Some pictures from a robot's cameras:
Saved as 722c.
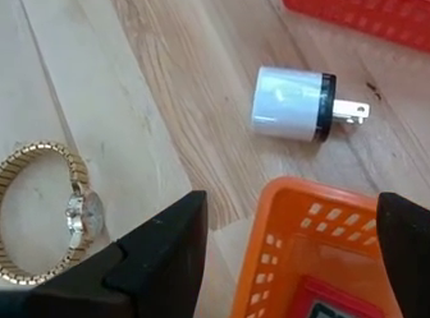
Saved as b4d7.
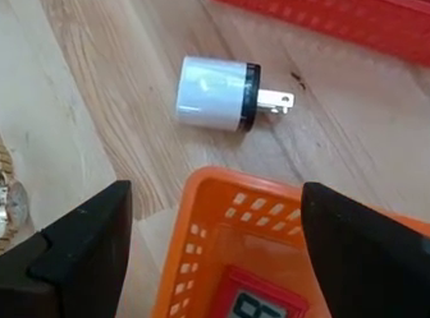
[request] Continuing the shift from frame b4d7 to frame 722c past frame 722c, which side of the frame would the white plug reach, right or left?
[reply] Right
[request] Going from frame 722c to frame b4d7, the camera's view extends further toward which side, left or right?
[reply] Right
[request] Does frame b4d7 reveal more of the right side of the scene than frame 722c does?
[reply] Yes
